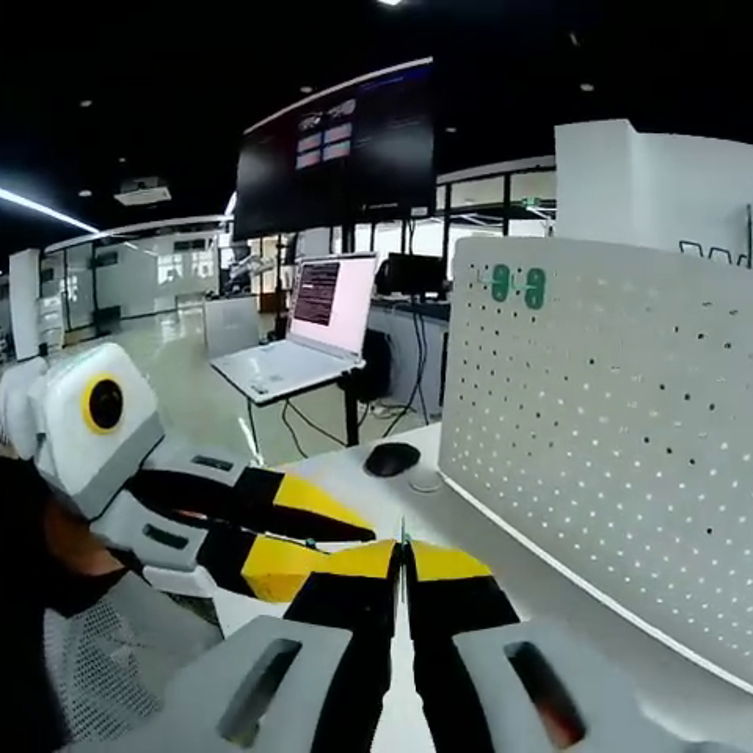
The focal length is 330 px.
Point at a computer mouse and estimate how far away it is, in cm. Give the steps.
Location: (391, 458)
Endpoints: (367, 459), (419, 459)
Apparent span = 419 − 367 = 52 px
True span ≈ 8.9 cm
Depth = focal length × true span ÷ apparent span = 330 × 8.9 ÷ 52 = 56.5 cm
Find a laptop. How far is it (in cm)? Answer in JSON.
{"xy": [309, 323], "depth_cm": 83.9}
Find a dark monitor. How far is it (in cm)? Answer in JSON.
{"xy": [336, 149], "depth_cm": 54.9}
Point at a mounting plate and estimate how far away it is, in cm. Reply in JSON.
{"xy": [661, 455], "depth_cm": 22.2}
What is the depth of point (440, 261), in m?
2.896
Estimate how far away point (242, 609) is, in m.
0.269
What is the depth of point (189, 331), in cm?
478.8
